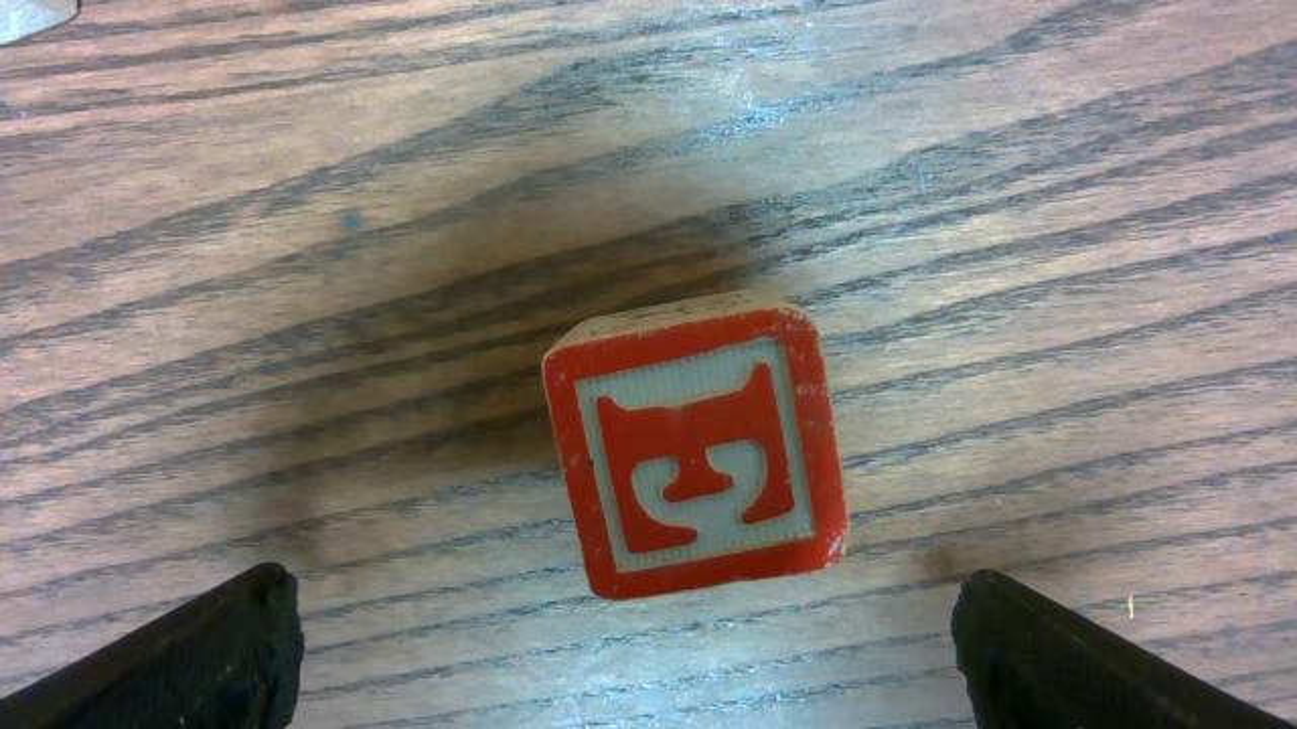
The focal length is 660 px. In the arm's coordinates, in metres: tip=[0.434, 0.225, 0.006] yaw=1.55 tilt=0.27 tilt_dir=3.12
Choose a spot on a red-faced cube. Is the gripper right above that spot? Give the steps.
Red-faced cube: pixel (696, 446)
Where the gripper would land: (641, 565)
Gap right in the image ≈ 0.005 m
Gap up in the image ≈ 0.029 m
Image right, in the arm's axes = (cos(yaw), sin(yaw)) = (cos(1.55), sin(1.55)) = (0.021, 1.000)
Image up, in the arm's axes = (-sin(yaw), cos(yaw)) = (-1.000, 0.021)
Move = gap right * image right + gap up * image up = 0.005 * (0.021, 1.000) + 0.029 * (-1.000, 0.021) = (-0.029, 0.006) m
Goal = tip + move = (0.434, 0.225) + (-0.029, 0.006) = (0.405, 0.231) m
Length of the move = sqrt((-0.029)^2 + 0.006^2) = 0.030 m
Lined up (within 0.02 m)? 0.030 >= 0.02, so no
